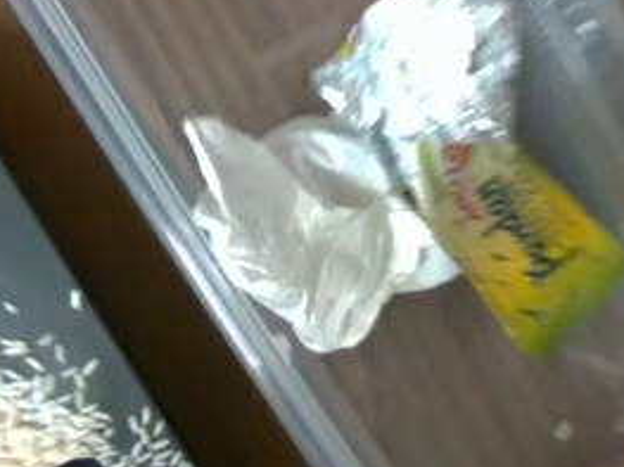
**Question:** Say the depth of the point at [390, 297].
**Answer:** It's about 0.290 m away.

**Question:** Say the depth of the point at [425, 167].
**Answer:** It's about 0.264 m away.

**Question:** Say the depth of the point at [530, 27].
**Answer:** It's about 0.241 m away.

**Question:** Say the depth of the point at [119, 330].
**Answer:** It's about 0.288 m away.

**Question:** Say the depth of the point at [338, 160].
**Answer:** It's about 0.262 m away.

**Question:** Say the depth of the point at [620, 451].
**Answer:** It's about 0.294 m away.

